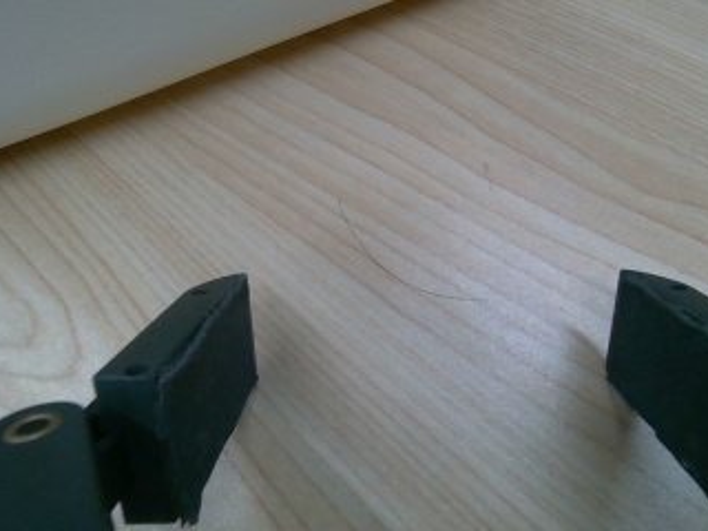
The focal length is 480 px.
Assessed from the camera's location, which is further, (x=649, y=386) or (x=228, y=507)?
(x=228, y=507)

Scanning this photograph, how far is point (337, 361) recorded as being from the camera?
0.369 ft

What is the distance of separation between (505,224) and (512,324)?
2.8 cm

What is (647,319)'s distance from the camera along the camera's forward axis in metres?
0.077

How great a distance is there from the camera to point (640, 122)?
139 mm

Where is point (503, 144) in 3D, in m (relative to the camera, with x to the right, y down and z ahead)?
(0.044, -0.036, 0.139)

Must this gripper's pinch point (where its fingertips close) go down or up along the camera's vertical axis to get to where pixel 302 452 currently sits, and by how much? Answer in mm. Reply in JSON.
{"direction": "down", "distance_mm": 33}

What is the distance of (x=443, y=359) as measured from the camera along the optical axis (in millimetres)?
110

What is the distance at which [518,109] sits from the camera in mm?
145

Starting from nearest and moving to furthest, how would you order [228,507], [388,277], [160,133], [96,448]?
[96,448], [228,507], [388,277], [160,133]

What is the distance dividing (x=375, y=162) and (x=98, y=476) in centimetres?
10.6

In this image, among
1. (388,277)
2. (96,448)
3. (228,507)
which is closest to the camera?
(96,448)

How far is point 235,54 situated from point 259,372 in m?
0.097

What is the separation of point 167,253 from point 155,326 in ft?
0.196

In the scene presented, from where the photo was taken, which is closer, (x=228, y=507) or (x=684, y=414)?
(x=684, y=414)

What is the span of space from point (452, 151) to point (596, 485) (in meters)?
0.093

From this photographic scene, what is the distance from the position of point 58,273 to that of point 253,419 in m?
0.066

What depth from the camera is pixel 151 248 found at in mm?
131

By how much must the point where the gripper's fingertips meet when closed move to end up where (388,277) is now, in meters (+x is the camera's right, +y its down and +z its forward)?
(-0.009, -0.003, 0.010)

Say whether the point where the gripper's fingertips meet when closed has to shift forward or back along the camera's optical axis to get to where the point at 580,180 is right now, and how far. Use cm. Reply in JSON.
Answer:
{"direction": "forward", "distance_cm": 2.0}

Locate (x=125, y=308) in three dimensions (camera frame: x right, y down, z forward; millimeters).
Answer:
(-56, 11, 123)

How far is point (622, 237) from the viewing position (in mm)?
122

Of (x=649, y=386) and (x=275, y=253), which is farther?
(x=275, y=253)

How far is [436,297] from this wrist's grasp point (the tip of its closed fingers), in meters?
0.007

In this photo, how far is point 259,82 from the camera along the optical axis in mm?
158

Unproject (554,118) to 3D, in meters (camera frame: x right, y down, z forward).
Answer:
(0.061, -0.045, 0.143)

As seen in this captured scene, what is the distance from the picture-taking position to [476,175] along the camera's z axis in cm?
13.4
